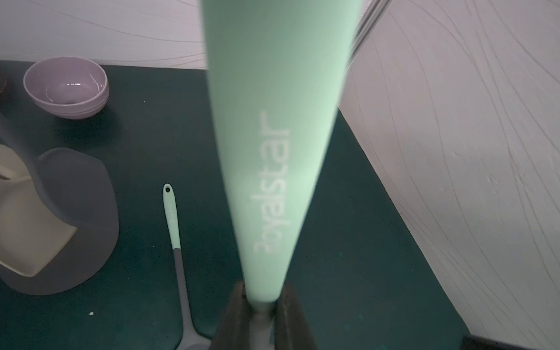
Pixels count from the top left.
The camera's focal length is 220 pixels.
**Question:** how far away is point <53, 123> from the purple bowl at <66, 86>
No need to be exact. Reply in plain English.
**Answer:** 7 centimetres or so.

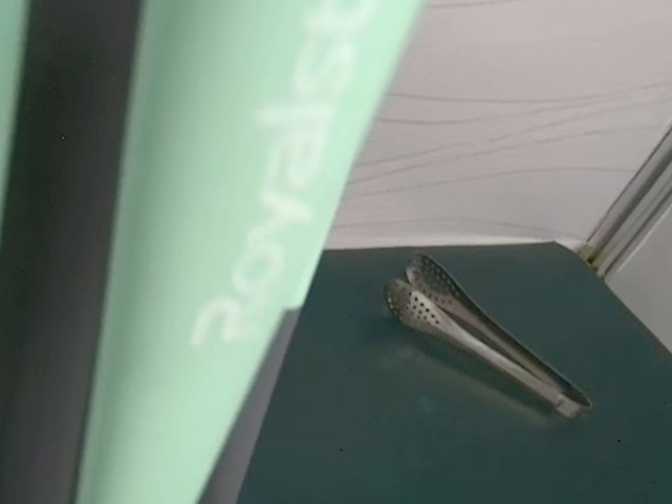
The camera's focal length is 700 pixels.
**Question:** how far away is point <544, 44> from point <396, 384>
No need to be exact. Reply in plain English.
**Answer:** 29 centimetres or so.

